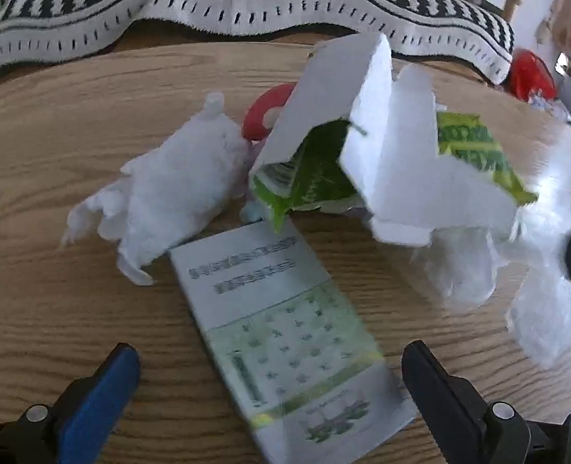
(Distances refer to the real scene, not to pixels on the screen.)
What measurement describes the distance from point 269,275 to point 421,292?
0.077 metres

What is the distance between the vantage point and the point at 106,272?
129 millimetres

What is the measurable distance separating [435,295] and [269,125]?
11.6 centimetres

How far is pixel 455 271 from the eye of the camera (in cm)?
13.4

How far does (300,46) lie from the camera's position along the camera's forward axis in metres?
0.287

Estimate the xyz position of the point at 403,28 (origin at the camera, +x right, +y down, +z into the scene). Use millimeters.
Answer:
(315, -538, 682)

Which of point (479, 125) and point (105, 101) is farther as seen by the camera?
point (105, 101)

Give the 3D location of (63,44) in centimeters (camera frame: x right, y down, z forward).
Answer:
(-52.0, -46.8, 53.8)

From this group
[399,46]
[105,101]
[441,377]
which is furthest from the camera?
[399,46]

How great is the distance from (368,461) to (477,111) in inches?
12.66

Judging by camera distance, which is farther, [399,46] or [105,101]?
[399,46]

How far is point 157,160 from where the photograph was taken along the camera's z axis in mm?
125

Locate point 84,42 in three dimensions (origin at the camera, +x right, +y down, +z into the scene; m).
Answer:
(-0.465, -0.465, 0.555)

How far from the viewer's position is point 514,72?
1.562 metres

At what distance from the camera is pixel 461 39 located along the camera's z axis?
71.4 centimetres

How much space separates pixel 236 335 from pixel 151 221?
0.180ft

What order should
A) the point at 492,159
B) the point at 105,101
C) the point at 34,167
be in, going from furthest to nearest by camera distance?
the point at 105,101 → the point at 34,167 → the point at 492,159

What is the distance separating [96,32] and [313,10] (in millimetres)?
514

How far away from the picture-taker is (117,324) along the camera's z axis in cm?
11.6

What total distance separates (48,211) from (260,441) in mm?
157

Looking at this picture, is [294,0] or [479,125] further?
[294,0]

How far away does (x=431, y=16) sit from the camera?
0.661 m

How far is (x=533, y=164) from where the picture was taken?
0.240m
